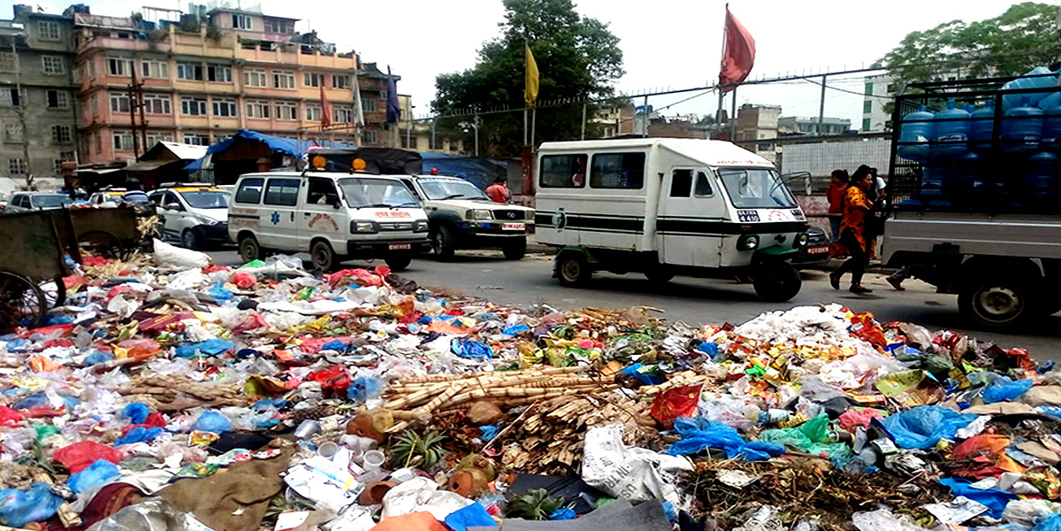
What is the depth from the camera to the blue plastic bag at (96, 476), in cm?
390.6
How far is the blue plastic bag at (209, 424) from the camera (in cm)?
479.7
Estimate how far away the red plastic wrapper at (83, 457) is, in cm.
416.0
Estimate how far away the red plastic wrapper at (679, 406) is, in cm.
471.1
